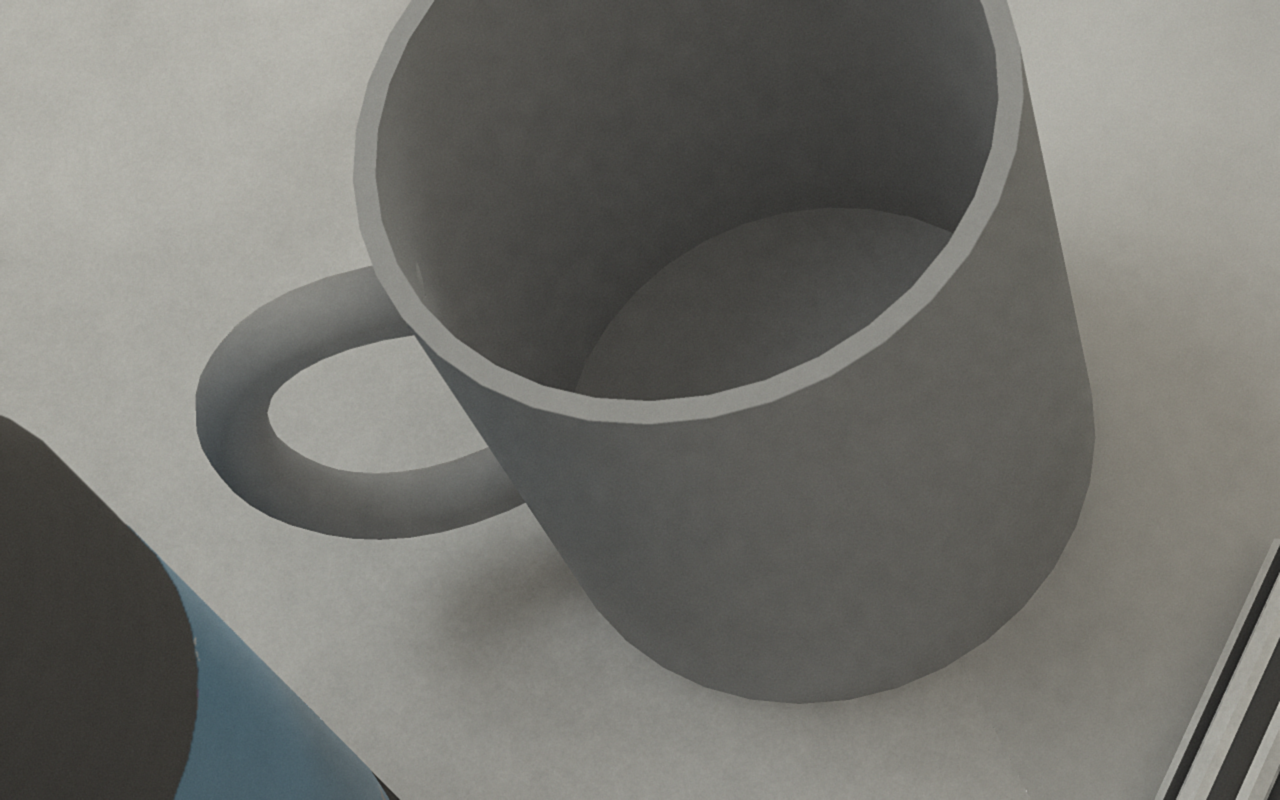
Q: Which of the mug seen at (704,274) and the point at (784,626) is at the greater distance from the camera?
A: The mug seen at (704,274)
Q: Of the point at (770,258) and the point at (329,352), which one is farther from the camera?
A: The point at (770,258)
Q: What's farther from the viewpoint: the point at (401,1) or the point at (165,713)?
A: The point at (401,1)
